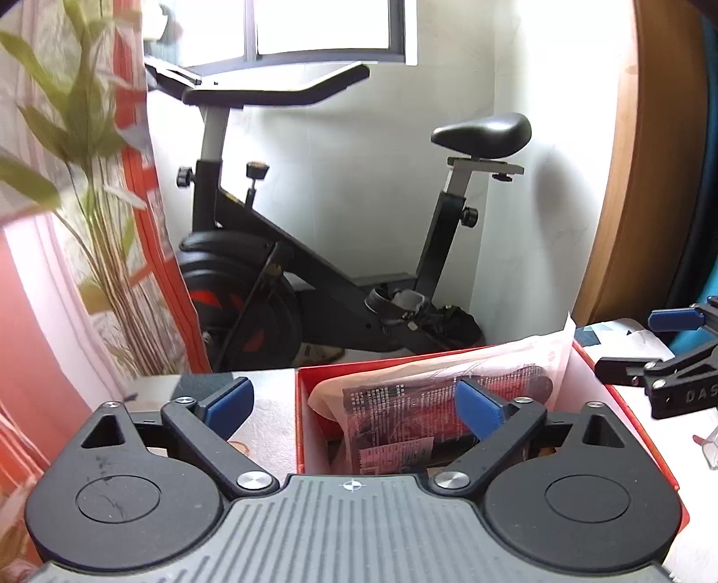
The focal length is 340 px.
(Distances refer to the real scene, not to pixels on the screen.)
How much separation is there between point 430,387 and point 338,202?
84.1cm

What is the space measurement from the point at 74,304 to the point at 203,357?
44.5 centimetres

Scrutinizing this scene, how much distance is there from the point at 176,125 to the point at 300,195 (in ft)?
1.507

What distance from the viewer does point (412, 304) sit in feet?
2.262

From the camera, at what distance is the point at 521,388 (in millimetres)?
290

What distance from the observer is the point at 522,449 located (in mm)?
69

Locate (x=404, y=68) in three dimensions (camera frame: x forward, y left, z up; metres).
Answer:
(0.808, -0.149, 0.693)

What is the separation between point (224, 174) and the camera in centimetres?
92.9

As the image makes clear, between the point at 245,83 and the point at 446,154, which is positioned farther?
the point at 446,154

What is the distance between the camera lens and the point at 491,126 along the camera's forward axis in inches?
24.27

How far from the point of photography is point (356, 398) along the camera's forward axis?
0.268m

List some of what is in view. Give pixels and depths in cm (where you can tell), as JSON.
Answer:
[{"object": "black exercise bike", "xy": [314, 279], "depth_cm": 83.3}, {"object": "clear plastic bag", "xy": [430, 403]}, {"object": "open red box", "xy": [300, 417], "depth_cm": 25.0}]

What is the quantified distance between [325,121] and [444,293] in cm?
75.5

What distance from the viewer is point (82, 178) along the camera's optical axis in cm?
31.8

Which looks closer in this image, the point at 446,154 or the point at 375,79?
the point at 375,79

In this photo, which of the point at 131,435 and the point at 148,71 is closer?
the point at 131,435

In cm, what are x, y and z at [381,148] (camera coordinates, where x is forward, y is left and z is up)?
(93.6, -8.3, 46.4)

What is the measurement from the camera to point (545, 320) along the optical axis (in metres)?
0.774
